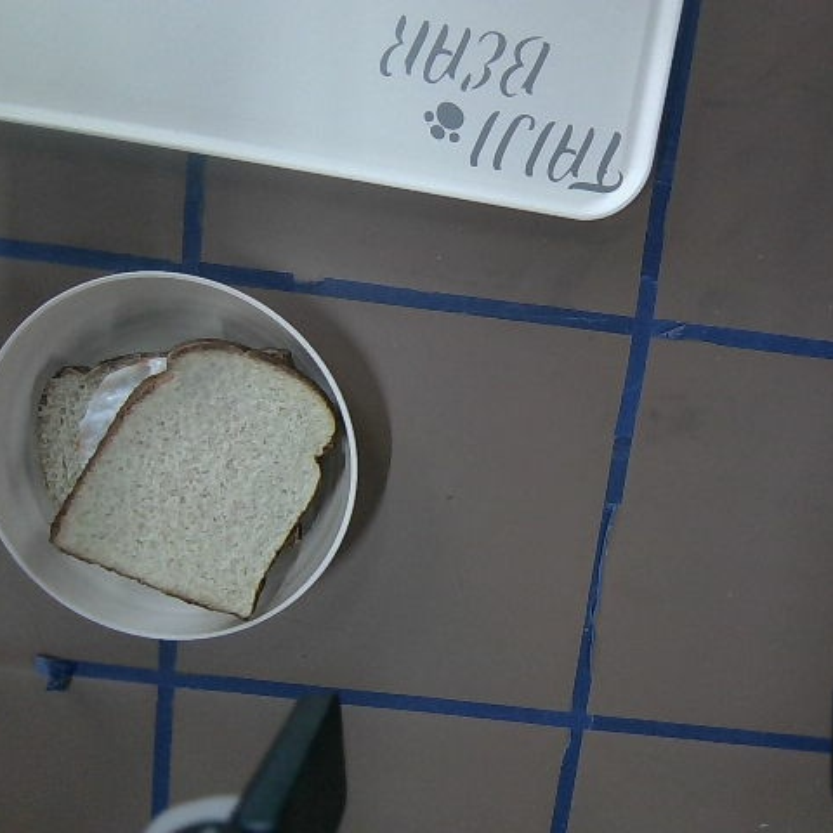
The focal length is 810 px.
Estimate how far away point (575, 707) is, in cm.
48.2
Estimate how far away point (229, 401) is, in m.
0.407
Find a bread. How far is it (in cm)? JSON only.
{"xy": [196, 485], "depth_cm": 41.3}
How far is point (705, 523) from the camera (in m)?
0.462
